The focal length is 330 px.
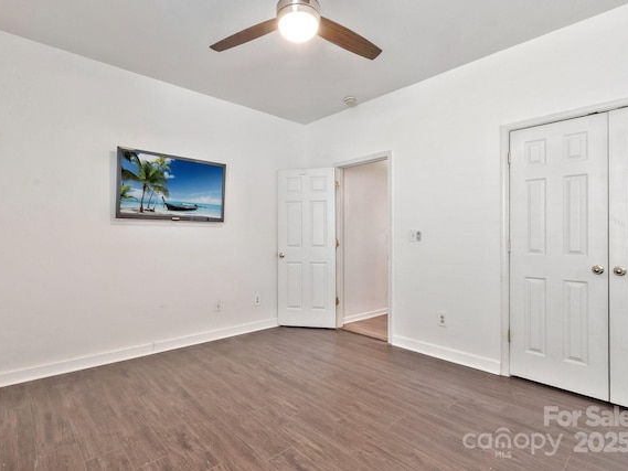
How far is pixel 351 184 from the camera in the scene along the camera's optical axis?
4701mm

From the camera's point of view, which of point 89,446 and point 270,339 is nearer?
point 89,446

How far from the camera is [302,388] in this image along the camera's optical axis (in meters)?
2.59

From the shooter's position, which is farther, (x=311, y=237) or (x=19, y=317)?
(x=311, y=237)

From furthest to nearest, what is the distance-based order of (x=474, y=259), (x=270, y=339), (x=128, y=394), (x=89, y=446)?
1. (x=270, y=339)
2. (x=474, y=259)
3. (x=128, y=394)
4. (x=89, y=446)

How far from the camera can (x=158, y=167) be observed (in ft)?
10.9

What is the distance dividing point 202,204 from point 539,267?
10.8 feet

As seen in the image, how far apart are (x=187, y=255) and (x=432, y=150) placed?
2833 millimetres

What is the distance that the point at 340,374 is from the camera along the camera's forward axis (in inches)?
113

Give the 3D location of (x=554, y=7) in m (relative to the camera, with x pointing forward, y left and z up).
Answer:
(2.37, -1.69, 1.60)

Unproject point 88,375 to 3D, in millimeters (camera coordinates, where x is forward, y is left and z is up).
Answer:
(2780, 1934, -1203)

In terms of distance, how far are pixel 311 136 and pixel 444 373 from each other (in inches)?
134

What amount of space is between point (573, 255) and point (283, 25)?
8.70 feet

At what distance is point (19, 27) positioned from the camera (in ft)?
8.28

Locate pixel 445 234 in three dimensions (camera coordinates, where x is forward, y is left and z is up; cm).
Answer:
(330, -129, 1)

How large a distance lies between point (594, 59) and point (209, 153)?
11.6ft

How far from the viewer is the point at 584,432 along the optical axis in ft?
6.77

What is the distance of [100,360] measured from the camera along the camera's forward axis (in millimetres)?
3009

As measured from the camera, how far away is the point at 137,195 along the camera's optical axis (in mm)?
3211

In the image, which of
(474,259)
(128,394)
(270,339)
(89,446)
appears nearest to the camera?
(89,446)

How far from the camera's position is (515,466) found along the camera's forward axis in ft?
5.74

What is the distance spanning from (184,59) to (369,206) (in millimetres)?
3062

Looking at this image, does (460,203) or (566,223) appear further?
(460,203)
